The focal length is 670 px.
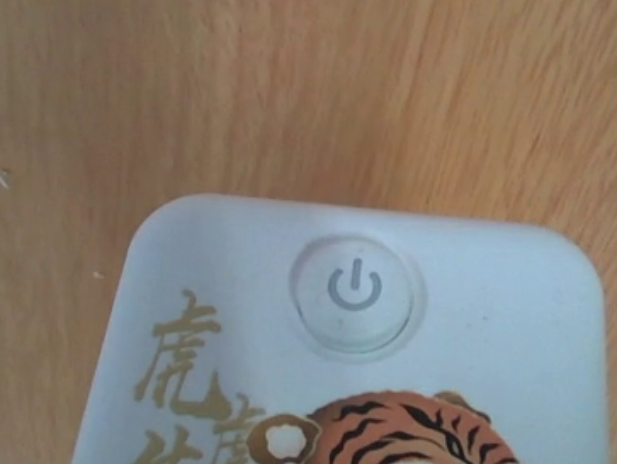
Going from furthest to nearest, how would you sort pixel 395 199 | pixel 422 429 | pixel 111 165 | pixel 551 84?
pixel 111 165 > pixel 395 199 > pixel 551 84 > pixel 422 429

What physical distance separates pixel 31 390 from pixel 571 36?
194 mm

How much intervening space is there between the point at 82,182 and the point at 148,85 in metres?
0.035

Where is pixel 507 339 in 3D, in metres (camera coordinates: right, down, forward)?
(0.022, 0.012, 0.072)

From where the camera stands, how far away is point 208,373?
0.234 ft

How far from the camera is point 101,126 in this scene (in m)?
0.159

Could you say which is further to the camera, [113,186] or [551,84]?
[113,186]

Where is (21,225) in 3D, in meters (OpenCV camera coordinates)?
(-0.079, -0.002, 0.184)

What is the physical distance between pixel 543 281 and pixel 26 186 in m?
0.144

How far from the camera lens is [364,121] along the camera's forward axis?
0.447 ft

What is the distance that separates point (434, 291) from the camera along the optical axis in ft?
0.245

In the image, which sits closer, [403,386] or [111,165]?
[403,386]

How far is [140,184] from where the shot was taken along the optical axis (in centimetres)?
16.3

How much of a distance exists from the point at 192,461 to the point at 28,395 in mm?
179

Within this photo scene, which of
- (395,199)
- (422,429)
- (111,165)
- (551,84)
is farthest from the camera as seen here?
(111,165)

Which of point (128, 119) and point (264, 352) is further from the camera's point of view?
point (128, 119)

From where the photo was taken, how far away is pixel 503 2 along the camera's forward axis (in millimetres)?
117

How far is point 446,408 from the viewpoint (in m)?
0.068

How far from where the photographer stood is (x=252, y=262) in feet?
0.250

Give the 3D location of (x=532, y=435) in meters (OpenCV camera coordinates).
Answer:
(0.023, 0.021, 0.068)

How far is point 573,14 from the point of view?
0.114 metres

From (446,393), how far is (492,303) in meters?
0.012
